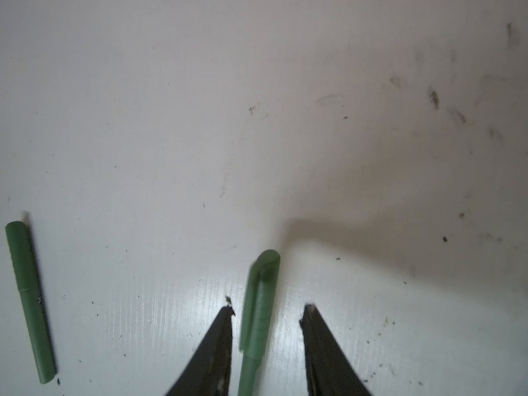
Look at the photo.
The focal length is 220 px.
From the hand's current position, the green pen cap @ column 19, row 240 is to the left.
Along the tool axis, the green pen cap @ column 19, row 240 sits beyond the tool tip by 99 mm.
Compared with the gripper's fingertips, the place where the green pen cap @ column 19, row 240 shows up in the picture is higher.
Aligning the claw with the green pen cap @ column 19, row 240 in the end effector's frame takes 219 mm to the left and 37 mm down.
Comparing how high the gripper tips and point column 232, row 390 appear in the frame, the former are higher.
